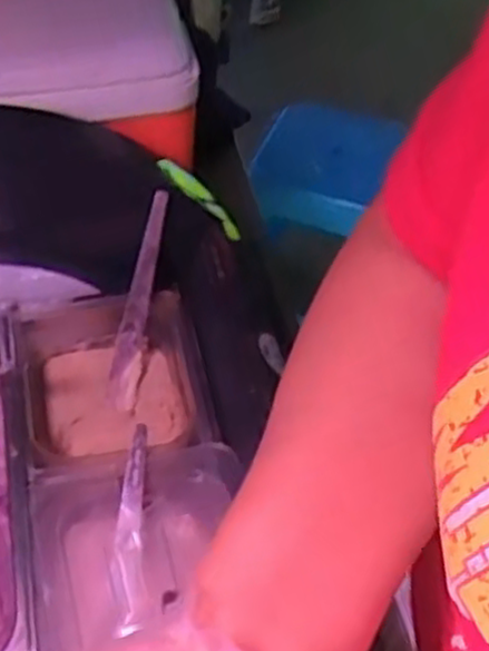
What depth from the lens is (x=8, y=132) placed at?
0.671 m

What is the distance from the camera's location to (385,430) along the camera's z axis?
1.114 feet

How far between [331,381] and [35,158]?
429mm

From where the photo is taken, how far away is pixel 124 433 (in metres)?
0.724

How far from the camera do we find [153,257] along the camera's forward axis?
0.733m

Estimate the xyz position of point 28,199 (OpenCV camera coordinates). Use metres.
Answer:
(-0.189, -0.109, 0.722)

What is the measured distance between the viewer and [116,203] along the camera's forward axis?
77.7 cm

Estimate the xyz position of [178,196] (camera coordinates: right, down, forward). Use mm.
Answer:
(-63, -119, 781)

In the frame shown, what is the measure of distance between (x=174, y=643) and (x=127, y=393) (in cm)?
45.9

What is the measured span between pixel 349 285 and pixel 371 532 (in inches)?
4.95

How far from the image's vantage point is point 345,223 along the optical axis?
65.69 inches

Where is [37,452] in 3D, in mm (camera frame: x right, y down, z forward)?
(-161, 98, 628)

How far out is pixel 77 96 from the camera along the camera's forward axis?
0.714 meters

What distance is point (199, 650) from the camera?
28.0 centimetres

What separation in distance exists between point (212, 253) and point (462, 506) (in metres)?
0.523

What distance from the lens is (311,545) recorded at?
0.306 m

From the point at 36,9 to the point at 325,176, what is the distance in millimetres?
905

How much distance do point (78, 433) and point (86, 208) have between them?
8.12 inches
